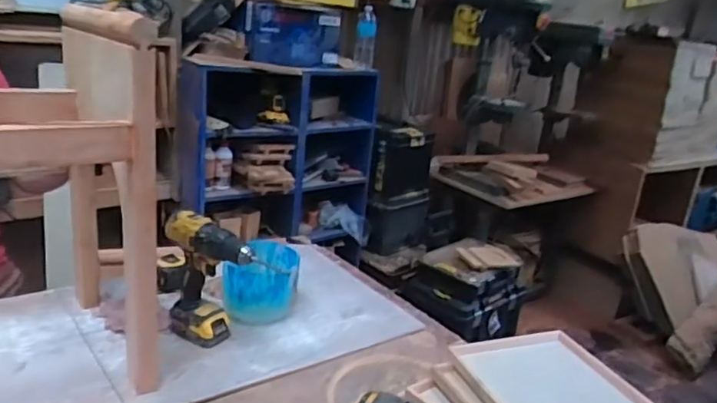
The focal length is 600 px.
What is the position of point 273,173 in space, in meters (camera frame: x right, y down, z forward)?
(-0.324, -0.109, 2.288)

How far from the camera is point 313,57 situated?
2.345m

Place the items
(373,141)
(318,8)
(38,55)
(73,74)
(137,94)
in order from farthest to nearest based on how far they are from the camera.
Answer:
(373,141)
(318,8)
(38,55)
(73,74)
(137,94)

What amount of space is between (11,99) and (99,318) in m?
0.436

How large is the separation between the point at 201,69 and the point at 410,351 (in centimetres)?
134.7

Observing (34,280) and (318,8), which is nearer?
(34,280)

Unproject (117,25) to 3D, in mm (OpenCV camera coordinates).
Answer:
(-327, -238, 813)

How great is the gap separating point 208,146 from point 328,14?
27.77 inches

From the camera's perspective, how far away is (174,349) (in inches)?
41.69

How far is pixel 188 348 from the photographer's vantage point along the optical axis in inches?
41.99

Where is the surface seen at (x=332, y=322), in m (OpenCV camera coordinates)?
(-0.053, 0.249, 1.219)

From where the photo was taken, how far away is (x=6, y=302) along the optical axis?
1181 mm

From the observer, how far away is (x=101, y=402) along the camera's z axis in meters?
0.907

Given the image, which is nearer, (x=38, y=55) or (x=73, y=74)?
(x=73, y=74)

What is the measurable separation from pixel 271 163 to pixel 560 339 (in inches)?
61.01

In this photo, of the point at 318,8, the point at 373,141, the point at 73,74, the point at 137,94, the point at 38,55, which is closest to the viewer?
the point at 137,94

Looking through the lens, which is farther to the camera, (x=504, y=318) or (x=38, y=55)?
(x=504, y=318)

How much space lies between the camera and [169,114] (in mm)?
2217

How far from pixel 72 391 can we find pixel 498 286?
6.633 feet

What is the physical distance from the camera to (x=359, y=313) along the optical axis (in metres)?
1.245

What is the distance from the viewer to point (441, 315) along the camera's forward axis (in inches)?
103.94

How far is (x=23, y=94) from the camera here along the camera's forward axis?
0.963 meters

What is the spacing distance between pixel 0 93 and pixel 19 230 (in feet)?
3.833
